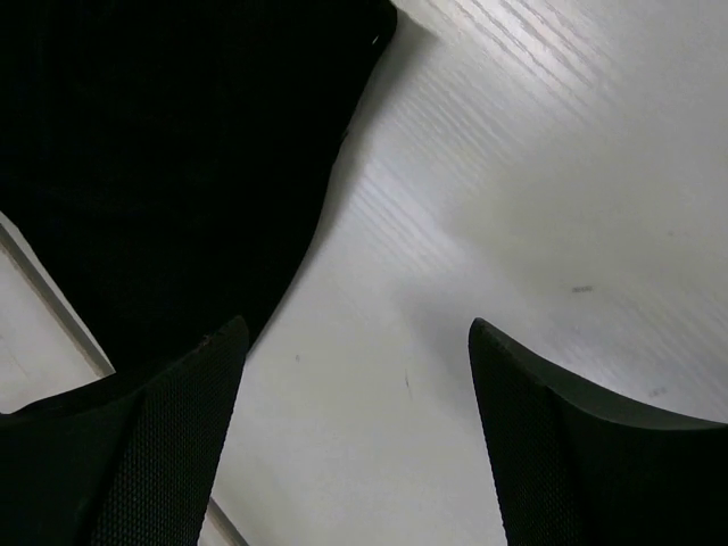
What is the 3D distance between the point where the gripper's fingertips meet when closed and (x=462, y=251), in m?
0.064

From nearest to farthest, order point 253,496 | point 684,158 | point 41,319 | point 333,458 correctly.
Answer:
point 684,158, point 333,458, point 253,496, point 41,319

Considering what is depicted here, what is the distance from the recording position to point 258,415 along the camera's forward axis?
0.976 ft

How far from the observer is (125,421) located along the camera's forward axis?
7.6 centimetres

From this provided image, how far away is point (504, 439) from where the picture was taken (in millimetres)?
107

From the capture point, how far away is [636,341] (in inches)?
6.44

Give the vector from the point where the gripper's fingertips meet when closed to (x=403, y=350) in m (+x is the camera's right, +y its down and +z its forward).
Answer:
(0.020, 0.021, 0.071)

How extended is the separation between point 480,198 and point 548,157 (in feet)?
0.097

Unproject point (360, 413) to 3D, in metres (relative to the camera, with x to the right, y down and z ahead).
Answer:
(-0.008, 0.080, 0.248)

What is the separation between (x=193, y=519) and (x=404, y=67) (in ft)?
0.550

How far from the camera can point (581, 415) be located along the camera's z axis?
0.232 ft

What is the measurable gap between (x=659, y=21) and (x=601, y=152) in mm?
41

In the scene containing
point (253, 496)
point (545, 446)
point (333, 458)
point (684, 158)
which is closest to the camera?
point (545, 446)

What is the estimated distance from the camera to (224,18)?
20.9 cm

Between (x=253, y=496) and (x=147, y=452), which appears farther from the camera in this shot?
(x=253, y=496)

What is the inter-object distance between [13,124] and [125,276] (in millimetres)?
155

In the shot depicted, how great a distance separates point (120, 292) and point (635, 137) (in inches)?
13.48

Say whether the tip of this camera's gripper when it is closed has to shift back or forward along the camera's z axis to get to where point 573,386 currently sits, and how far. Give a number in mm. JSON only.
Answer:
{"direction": "back", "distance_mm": 61}

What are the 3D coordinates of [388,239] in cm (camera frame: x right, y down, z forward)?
(0.7, -1.4, 20.5)

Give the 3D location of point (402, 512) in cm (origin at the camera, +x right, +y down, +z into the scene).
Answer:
(1.6, 13.9, 25.4)

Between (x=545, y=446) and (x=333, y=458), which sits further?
(x=333, y=458)

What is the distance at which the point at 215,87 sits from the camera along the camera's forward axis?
22.4 centimetres

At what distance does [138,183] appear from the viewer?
280 millimetres

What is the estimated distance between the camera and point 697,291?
0.489 feet

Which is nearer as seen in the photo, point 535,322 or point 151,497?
point 151,497

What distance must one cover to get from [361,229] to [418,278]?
0.036 metres

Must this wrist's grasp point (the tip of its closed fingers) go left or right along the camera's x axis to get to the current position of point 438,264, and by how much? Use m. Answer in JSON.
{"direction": "right", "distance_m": 0.034}
